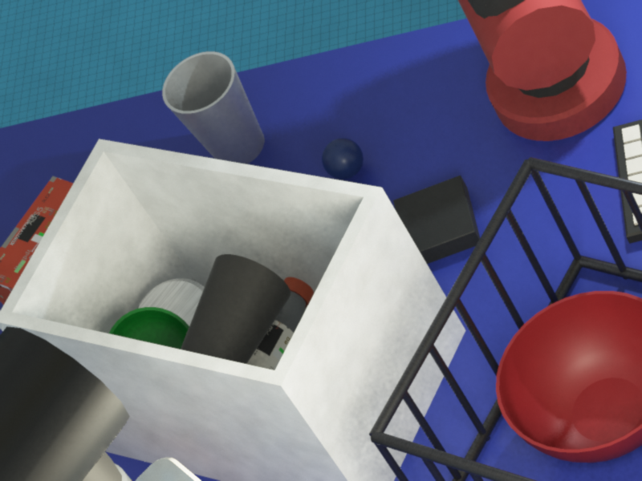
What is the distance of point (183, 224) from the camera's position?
2.358 meters

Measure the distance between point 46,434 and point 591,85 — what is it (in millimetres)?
1026

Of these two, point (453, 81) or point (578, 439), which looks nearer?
point (578, 439)

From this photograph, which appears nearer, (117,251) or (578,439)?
(578,439)

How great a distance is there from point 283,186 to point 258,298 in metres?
0.103

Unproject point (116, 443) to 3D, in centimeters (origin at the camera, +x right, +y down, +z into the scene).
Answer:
(-18.7, 18.6, 235.8)

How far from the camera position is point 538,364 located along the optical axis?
2.226m

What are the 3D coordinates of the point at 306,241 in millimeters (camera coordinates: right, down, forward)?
(-12, 1, 2276)

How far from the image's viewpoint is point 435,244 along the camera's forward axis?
92.92 inches

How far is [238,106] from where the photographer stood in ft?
8.138

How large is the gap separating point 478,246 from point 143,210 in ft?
1.189

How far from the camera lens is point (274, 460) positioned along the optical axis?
2218 millimetres

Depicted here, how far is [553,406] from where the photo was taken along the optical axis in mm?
2221

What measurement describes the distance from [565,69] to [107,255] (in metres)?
0.450

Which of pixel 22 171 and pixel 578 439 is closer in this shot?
pixel 578 439

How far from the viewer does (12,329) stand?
1.515 metres

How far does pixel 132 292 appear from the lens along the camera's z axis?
2.372 metres
